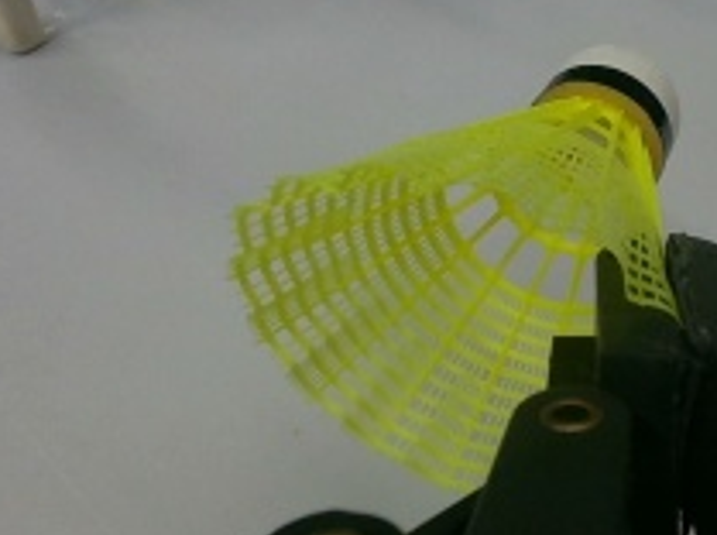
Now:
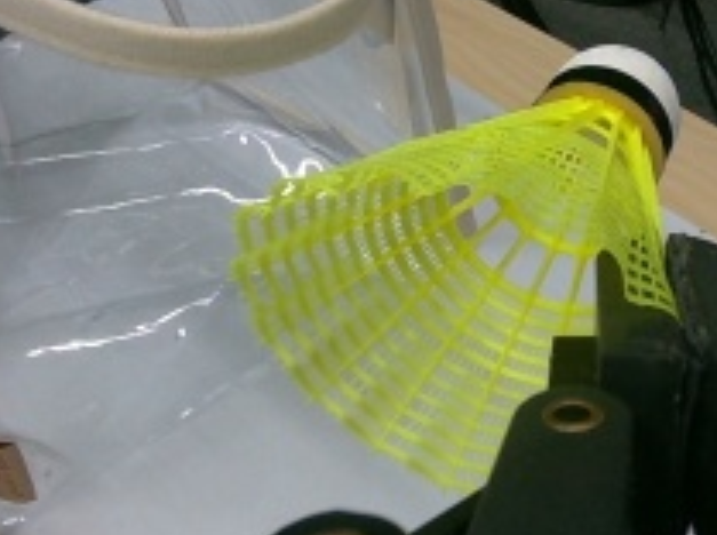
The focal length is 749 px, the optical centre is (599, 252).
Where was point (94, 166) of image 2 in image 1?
out of view
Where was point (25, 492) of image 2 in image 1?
out of view
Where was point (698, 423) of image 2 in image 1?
on the gripper
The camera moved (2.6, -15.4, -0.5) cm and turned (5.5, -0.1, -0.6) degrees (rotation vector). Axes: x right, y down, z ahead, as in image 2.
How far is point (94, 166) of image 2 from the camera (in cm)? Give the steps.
In image 1: out of view, so can't triangulate
Depth by eye ≈ 37.4 cm
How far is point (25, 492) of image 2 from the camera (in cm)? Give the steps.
In image 1: out of view, so can't triangulate
Depth by eye ≈ 25.0 cm
